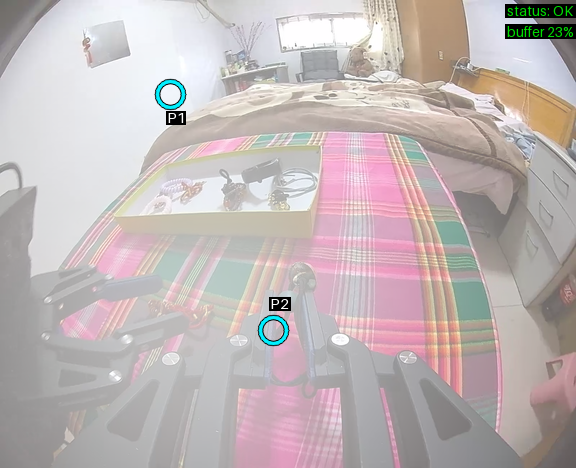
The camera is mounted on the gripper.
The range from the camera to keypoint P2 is 0.091 meters.
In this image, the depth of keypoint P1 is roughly 1.478 meters.
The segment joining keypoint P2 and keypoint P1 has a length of 2.220 meters.
